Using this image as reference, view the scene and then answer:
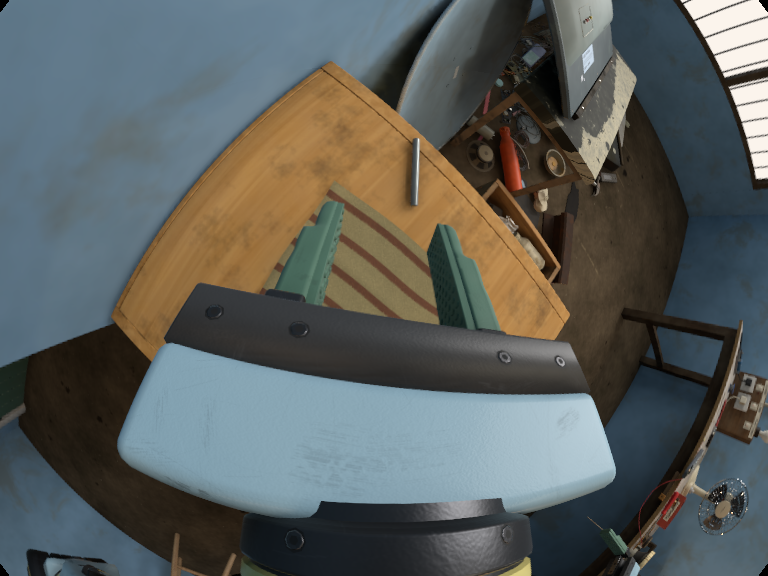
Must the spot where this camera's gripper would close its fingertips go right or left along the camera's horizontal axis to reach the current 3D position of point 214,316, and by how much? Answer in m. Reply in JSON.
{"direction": "left", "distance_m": 0.040}

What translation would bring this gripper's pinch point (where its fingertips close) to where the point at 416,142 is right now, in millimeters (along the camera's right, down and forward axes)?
(33, -125, 129)

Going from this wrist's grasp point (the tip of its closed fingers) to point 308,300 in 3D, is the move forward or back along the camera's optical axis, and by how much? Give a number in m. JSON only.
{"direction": "back", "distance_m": 0.065}

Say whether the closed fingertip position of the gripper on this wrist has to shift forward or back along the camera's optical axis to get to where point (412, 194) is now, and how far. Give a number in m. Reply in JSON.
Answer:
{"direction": "forward", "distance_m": 0.135}

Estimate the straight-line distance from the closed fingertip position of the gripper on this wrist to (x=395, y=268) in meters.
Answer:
0.145

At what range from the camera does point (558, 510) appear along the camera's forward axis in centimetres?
112.8

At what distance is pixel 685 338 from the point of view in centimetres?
110.0

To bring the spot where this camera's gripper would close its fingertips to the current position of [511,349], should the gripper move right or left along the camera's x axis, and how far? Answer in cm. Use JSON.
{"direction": "right", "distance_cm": 3.2}

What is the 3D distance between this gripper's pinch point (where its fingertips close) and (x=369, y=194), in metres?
0.147

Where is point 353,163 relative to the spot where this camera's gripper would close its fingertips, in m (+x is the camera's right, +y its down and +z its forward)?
(-0.033, -0.097, 0.124)

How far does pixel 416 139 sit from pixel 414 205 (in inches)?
2.97

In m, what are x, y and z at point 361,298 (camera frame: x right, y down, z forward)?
(-0.023, 0.011, 0.288)

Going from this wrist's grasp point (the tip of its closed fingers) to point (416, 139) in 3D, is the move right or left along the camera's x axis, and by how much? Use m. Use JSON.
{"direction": "right", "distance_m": 0.033}

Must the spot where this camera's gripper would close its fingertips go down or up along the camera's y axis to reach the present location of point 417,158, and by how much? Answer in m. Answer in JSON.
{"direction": "up", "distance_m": 0.106}

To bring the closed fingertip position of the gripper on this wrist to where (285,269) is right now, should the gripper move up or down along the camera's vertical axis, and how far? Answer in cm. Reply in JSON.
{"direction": "down", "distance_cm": 2.5}

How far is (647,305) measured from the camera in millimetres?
1280

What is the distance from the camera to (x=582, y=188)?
104.7 cm

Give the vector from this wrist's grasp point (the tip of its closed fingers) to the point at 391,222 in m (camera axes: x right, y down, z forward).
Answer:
(0.006, -0.035, 0.138)
